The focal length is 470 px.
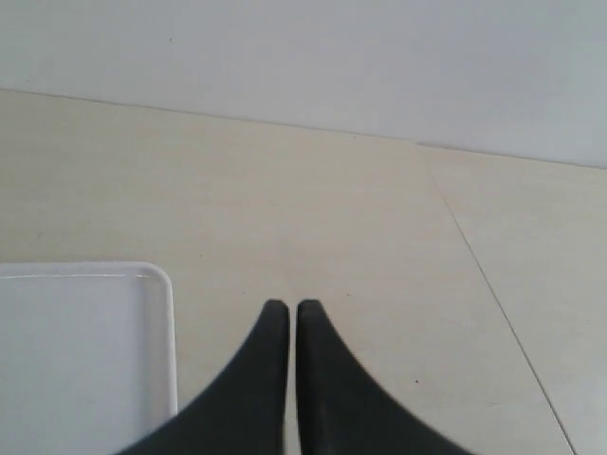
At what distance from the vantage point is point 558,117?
770mm

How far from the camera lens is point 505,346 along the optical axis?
0.519 meters

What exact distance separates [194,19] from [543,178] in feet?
2.020

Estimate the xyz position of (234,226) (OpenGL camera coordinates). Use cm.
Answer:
(-7.7, -2.0, -53.4)

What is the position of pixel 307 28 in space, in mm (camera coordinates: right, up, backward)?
(8, 223, -584)

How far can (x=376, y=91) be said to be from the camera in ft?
2.213

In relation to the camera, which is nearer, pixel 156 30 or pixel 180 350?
pixel 180 350

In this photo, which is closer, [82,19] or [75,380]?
[75,380]

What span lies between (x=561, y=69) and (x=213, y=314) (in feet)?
2.009

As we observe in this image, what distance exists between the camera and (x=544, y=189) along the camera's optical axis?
2.549 feet

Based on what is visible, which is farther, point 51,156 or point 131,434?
point 51,156

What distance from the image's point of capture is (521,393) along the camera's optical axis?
1.579ft

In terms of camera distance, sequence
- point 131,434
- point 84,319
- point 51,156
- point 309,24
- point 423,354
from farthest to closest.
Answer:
point 309,24 > point 51,156 > point 423,354 > point 84,319 > point 131,434

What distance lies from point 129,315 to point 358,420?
39.8cm

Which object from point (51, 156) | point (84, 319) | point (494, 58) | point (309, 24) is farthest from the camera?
point (494, 58)

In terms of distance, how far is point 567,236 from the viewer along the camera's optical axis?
69.8cm

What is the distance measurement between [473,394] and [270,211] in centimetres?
29.2

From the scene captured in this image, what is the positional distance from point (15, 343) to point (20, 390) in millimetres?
41

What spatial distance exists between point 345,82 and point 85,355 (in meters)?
0.465

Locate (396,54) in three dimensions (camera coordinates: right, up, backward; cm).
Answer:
(12.8, 20.7, -63.3)

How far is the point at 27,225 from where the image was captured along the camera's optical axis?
0.463 m

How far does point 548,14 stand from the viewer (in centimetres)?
62.2

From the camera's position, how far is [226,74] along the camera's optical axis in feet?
2.023
